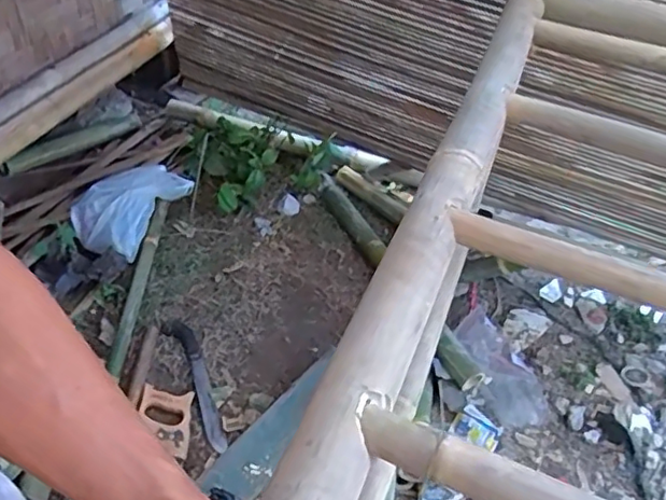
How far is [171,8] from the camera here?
2.00 m

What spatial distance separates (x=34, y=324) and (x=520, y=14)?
1.07 meters

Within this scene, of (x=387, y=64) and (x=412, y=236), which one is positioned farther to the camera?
(x=387, y=64)

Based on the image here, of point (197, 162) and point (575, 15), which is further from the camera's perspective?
point (197, 162)

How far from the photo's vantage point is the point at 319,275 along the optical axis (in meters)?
1.82

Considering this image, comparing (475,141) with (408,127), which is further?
(408,127)

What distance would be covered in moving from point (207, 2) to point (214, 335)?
3.383 feet

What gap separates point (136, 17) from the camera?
201.7 centimetres

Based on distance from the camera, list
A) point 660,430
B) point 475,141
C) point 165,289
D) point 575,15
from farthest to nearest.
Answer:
1. point 165,289
2. point 660,430
3. point 575,15
4. point 475,141

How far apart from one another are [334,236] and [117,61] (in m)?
0.83

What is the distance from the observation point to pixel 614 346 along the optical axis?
5.722ft

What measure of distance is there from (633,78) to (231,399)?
46.77 inches

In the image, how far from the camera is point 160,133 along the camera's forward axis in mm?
2192

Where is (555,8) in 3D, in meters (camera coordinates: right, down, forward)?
(0.418, -0.454, 1.189)

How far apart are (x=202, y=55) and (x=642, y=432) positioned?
168.9 cm

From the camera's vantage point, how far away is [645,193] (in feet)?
5.52

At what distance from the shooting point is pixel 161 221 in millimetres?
1903

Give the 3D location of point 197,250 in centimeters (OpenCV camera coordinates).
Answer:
(-39.5, 0.2, 184.4)

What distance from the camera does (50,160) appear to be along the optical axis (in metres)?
2.08

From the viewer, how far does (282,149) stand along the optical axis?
213.8cm

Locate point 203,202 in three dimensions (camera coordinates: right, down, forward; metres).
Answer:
(-0.411, -0.152, 2.014)

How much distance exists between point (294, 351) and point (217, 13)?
1.07m

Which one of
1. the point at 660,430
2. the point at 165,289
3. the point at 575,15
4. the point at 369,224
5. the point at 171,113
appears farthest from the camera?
the point at 171,113
